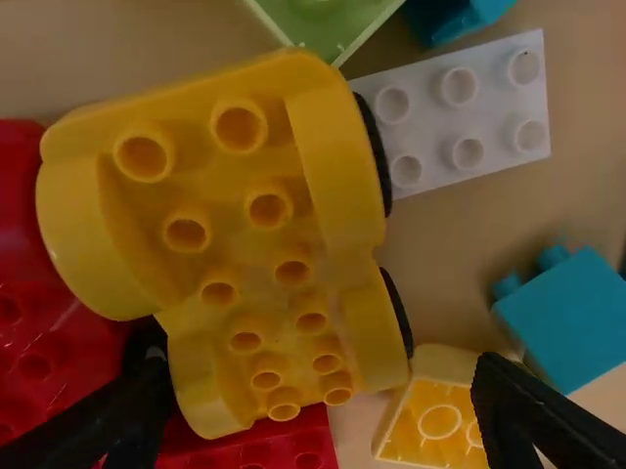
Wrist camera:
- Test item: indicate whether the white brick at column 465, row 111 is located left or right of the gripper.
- Right, I think.
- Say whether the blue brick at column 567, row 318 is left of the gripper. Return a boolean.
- False
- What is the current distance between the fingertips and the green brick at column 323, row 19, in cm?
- 8.1 cm in a straight line.
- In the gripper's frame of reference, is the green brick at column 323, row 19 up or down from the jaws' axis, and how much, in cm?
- The up/down offset of the green brick at column 323, row 19 from the tool axis, in gripper coordinates, is 7.9 cm up.
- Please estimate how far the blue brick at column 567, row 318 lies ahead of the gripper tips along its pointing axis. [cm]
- 1.6 cm forward.
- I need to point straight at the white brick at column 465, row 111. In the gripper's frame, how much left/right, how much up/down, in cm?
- Aligning the claw with the white brick at column 465, row 111 in gripper coordinates takes 3.6 cm right and 5.9 cm up.
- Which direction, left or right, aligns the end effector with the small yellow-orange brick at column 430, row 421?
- My answer: right.
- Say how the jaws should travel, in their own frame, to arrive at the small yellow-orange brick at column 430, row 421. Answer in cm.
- Shift 3.2 cm right, 2.7 cm down and 0.8 cm forward.
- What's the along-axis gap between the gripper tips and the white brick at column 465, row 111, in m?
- It's 0.031 m.
